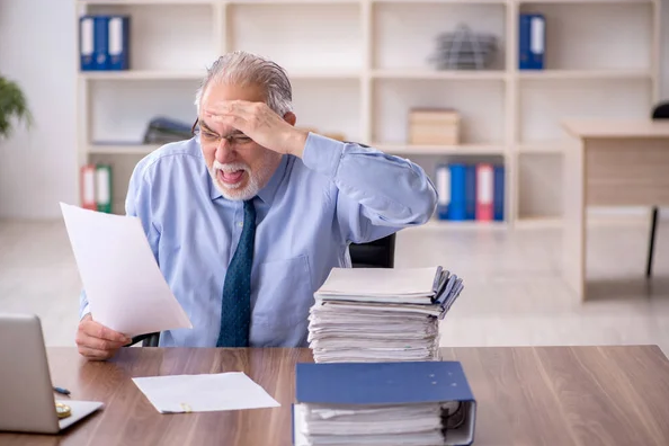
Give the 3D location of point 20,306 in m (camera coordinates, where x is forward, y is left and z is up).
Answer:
(4.75, 1.34, -0.36)

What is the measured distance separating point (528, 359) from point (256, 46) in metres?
5.05

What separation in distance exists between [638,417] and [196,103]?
42.2 inches

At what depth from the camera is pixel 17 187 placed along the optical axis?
22.4 feet

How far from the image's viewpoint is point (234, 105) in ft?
6.89

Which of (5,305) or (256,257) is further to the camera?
(5,305)

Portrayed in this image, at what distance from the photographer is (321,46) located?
682cm

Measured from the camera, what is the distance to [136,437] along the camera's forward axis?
5.37 ft

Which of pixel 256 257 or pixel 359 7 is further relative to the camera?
pixel 359 7

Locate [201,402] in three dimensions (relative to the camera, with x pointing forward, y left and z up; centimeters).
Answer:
(177, 21, -29)

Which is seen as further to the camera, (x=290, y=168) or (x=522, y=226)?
(x=522, y=226)

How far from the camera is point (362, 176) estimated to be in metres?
2.09

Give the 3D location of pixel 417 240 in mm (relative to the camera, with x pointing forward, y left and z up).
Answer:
(6191, -461, -97)

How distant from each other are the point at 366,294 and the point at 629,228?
5043 millimetres

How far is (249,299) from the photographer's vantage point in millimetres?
2219

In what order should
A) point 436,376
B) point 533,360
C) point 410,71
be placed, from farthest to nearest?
point 410,71
point 533,360
point 436,376

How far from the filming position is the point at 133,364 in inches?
78.2

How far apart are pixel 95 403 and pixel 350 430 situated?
1.54ft

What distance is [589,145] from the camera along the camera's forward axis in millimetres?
4725

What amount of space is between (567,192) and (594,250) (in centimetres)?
86

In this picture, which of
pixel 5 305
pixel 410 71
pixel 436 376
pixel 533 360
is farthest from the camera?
pixel 410 71

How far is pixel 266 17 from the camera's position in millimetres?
6796

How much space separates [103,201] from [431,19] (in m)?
2.27
